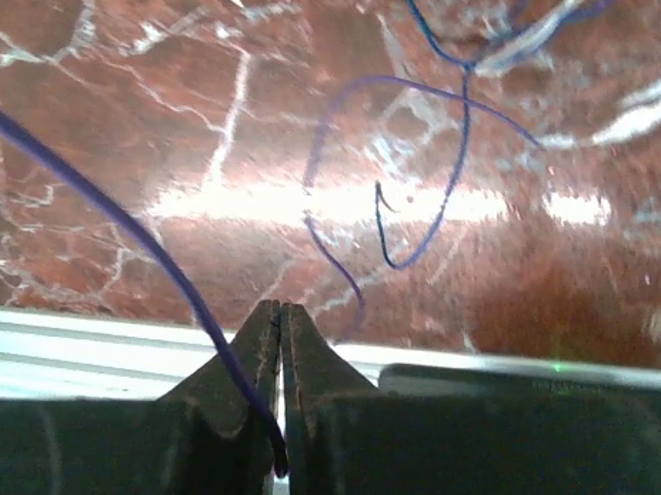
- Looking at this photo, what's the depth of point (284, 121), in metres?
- around 0.279 m
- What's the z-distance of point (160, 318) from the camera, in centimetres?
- around 36.2 cm
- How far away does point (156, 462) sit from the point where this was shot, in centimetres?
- around 3.1 cm
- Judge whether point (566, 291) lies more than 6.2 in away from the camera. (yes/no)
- yes
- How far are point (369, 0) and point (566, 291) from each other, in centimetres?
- around 17.0 cm
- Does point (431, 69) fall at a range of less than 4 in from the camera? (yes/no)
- no
